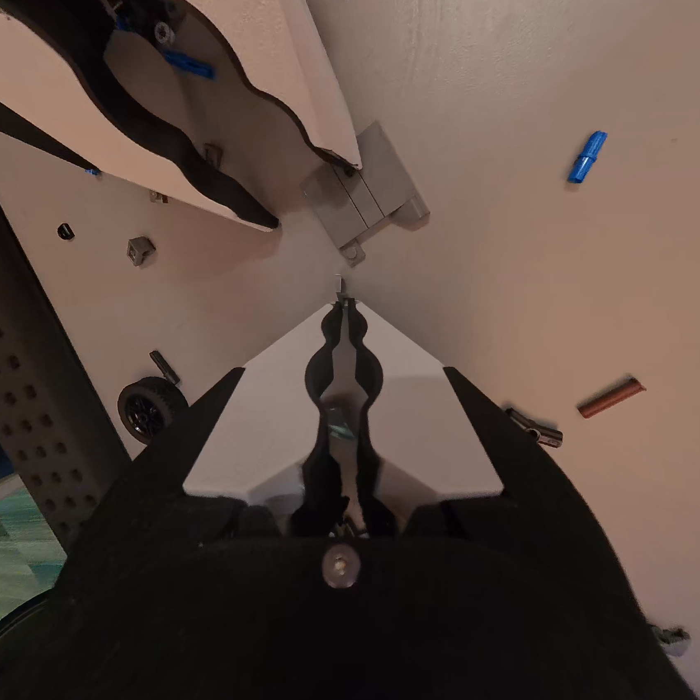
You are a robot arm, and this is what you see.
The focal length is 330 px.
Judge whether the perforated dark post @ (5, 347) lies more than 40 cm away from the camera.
No
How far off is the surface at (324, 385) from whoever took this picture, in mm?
106 mm
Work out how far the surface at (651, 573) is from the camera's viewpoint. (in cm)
15.8 cm
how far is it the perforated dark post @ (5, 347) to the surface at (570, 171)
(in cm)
32.1 cm
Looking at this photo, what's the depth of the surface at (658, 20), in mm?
99 mm
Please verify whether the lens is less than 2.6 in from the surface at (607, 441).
No
